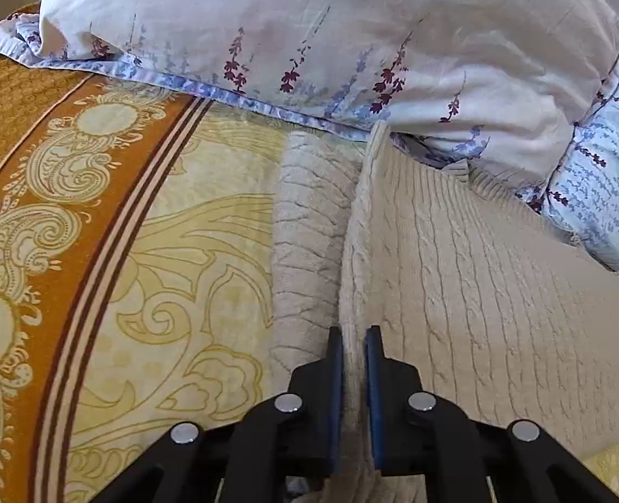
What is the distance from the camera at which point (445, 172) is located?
251mm

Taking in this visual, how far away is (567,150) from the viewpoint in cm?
28.0

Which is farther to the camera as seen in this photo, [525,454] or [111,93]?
[111,93]

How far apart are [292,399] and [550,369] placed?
7.40 inches

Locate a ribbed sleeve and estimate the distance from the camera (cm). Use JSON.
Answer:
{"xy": [308, 249], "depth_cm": 15.7}

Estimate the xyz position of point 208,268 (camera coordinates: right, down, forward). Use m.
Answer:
(-0.047, 0.008, 0.150)

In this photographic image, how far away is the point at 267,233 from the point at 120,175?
0.296 ft

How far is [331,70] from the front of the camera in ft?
0.634

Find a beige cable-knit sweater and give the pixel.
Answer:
(477,292)

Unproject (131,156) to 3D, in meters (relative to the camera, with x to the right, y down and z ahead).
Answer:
(-0.105, -0.054, 0.171)

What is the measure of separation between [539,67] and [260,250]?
0.263 metres

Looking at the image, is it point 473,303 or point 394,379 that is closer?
point 394,379

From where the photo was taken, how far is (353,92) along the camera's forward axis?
0.684 feet

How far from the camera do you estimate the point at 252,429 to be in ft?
0.220

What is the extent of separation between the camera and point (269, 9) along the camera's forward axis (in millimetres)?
157

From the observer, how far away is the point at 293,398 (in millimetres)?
77

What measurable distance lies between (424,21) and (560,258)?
0.252 m

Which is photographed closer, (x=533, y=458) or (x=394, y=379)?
(x=533, y=458)

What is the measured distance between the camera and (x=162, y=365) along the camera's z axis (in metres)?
0.118
